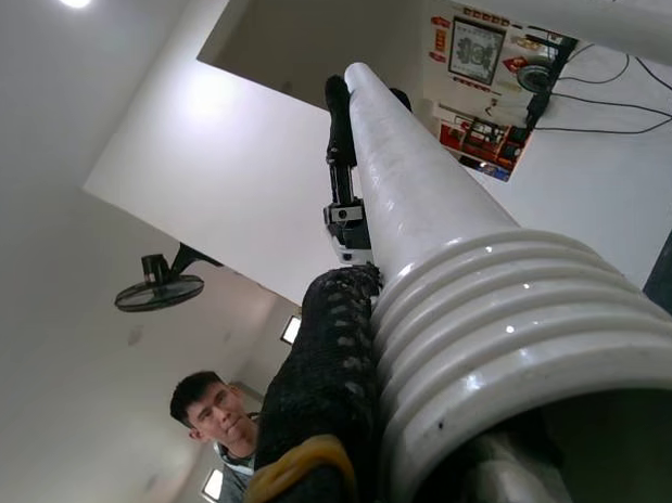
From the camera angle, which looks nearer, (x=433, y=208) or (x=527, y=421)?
(x=527, y=421)

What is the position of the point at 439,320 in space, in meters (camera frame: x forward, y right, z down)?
(0.069, 0.016, 0.011)

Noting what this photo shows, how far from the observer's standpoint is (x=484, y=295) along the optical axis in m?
0.071

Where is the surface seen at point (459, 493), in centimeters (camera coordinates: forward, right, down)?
(6.1, 1.7, 3.3)

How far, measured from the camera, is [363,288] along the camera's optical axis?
0.081 meters

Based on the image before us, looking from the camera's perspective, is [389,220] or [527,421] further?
[389,220]

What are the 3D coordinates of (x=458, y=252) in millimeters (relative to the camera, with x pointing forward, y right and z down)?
(73, 20, 0)

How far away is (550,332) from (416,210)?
0.128 ft

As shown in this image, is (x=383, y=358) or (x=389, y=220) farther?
(x=389, y=220)

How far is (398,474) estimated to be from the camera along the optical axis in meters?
0.066

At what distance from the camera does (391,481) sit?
67mm

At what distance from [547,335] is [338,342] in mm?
32

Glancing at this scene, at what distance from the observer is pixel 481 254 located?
0.234 ft

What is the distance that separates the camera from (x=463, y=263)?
0.232ft

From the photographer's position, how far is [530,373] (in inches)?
2.51

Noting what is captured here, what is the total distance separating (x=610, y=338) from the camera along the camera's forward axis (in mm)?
66

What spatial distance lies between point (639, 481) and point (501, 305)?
51 millimetres

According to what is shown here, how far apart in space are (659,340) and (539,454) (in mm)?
25

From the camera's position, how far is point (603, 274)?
77mm
